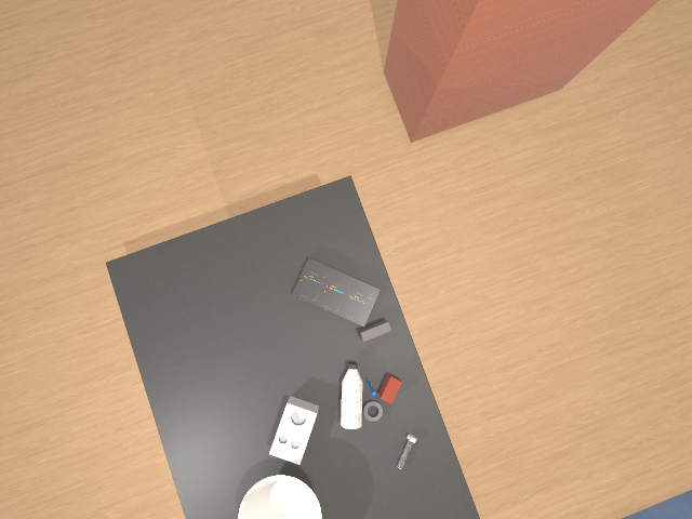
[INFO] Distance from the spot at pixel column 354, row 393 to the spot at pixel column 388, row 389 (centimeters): 10
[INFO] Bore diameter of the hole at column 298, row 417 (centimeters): 4
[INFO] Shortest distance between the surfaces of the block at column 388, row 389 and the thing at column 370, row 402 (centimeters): 2
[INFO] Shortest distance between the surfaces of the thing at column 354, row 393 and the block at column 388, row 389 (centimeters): 5
